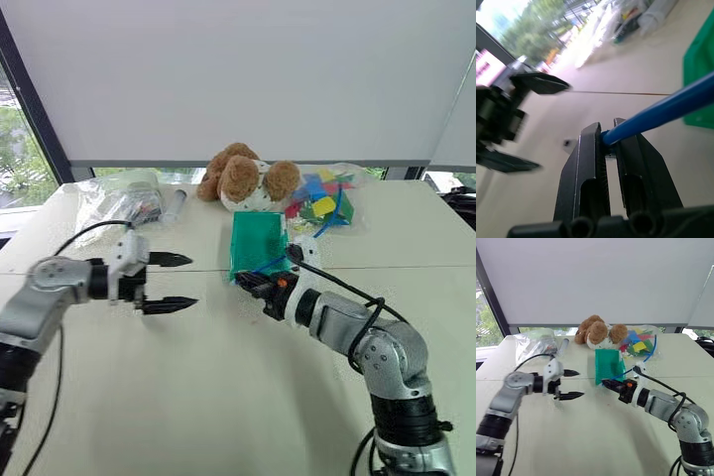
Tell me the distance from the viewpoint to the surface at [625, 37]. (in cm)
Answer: 44.3
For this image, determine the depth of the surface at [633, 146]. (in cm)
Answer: 7.1
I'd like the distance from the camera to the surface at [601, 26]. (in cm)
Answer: 49.6
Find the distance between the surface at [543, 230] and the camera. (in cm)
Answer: 5.1
